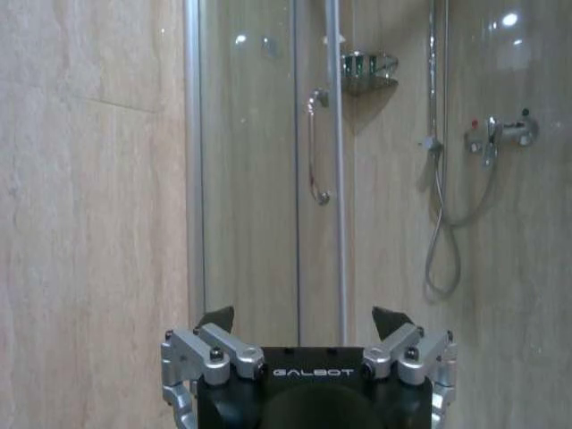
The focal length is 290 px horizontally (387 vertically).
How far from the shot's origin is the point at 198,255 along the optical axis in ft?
2.563

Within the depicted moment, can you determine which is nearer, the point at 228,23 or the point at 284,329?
the point at 284,329

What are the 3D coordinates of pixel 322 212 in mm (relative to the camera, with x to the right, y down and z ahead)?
(59, -11, 533)

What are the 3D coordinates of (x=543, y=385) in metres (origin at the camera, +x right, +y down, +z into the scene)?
(0.803, 0.391, 0.921)

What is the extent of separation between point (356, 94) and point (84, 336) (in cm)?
119.5

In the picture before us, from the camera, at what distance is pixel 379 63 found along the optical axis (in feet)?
4.043

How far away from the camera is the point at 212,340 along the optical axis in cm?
14.7

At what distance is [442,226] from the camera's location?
111.3cm

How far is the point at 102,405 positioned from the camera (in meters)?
0.654

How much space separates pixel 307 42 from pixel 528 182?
85.9 cm

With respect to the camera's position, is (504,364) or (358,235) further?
(358,235)

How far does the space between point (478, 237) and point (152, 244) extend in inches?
41.90

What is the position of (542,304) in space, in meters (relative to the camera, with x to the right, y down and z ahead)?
(0.802, 0.199, 0.921)

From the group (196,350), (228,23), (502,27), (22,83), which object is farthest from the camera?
(502,27)

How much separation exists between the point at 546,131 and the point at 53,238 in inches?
53.04

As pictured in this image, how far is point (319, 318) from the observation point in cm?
53.8

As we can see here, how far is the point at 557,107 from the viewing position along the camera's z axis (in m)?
0.889

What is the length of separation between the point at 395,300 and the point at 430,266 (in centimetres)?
18.0

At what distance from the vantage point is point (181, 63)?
30.70 inches

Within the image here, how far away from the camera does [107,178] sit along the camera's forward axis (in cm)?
65.9

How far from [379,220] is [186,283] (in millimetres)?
845

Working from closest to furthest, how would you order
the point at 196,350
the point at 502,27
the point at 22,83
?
the point at 196,350, the point at 22,83, the point at 502,27

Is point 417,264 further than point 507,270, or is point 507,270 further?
point 417,264
